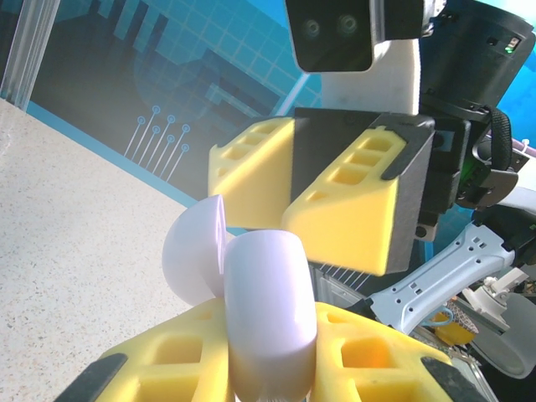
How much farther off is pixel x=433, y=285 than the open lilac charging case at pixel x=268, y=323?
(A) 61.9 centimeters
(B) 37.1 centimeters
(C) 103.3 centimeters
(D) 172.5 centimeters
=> (B) 37.1 centimeters
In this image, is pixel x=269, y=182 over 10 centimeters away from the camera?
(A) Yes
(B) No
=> (A) Yes
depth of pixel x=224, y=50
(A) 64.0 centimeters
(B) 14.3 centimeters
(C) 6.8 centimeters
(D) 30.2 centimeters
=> (A) 64.0 centimeters
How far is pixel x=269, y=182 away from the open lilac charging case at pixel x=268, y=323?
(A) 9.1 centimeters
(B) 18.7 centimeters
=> (A) 9.1 centimeters
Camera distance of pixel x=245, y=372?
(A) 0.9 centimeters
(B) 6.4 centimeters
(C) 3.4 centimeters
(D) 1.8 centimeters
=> (B) 6.4 centimeters
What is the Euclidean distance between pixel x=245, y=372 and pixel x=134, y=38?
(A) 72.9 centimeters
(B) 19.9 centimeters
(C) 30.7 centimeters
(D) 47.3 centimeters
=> (A) 72.9 centimeters
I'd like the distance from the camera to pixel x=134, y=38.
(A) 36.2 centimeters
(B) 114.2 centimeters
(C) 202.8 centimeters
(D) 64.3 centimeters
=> (D) 64.3 centimeters
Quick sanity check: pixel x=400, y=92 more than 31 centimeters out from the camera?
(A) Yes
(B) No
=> (B) No
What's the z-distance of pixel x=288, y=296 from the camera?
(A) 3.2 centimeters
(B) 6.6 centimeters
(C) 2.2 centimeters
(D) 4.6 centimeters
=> (B) 6.6 centimeters
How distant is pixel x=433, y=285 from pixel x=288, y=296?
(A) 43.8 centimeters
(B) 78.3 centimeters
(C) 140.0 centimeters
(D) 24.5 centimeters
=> (A) 43.8 centimeters
